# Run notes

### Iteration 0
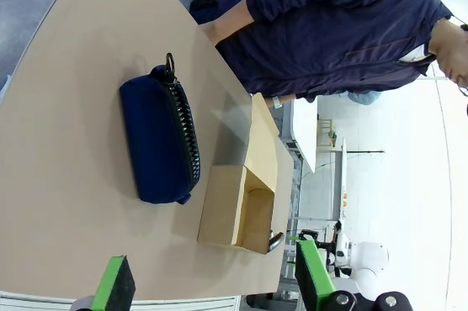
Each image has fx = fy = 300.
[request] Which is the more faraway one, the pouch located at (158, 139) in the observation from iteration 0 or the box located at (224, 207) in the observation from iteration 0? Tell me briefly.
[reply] The box lies farther out.

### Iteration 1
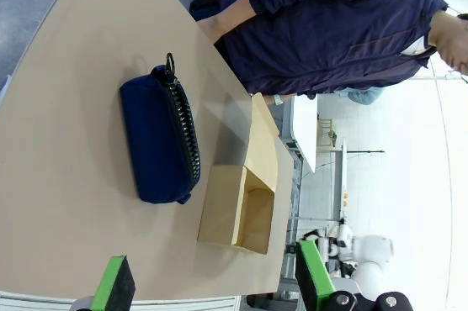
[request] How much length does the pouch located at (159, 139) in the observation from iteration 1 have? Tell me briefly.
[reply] Roughly 20.5 centimeters at its longest.
